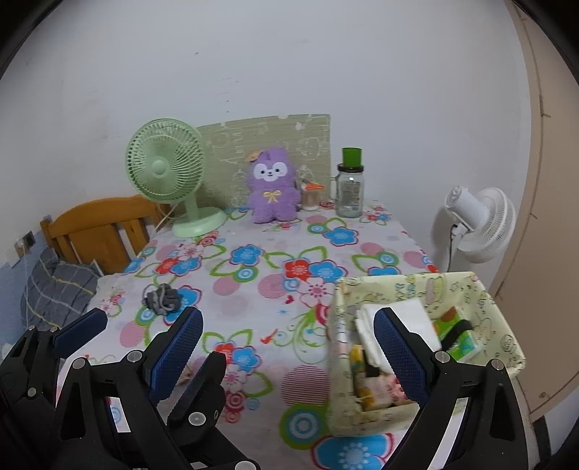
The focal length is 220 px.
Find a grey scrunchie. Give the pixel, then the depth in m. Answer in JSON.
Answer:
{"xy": [160, 298], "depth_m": 0.317}

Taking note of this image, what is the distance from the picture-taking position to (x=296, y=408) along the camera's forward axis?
0.662ft

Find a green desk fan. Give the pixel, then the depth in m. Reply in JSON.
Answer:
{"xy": [165, 163], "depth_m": 0.418}

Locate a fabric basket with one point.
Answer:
(499,318)

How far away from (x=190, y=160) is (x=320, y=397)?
19.75 inches

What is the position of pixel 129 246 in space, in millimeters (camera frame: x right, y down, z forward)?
(-680, -5, 783)

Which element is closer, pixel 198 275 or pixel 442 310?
pixel 442 310

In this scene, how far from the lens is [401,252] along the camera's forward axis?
0.44 meters

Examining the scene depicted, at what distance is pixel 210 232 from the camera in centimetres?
58.4

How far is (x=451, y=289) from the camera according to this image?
0.744ft

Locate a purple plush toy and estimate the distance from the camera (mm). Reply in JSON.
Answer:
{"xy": [271, 189], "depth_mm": 570}

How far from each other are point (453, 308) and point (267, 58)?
2.398ft

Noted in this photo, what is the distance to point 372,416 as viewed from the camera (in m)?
0.11

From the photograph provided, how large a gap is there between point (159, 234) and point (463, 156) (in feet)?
3.66

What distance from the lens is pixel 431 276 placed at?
22.5cm

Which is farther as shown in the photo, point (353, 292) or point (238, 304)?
point (238, 304)

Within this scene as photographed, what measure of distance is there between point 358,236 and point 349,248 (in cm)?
5.9

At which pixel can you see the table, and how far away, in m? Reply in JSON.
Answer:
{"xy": [275, 253], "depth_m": 0.468}

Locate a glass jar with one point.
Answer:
(349, 195)

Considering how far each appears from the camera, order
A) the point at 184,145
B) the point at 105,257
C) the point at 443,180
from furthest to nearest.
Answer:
the point at 105,257 → the point at 443,180 → the point at 184,145

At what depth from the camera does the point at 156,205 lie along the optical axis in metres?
0.66

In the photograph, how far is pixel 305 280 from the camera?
390 mm

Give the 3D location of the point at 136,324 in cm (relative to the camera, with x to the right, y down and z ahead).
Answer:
(-26.4, 13.5, 30.8)
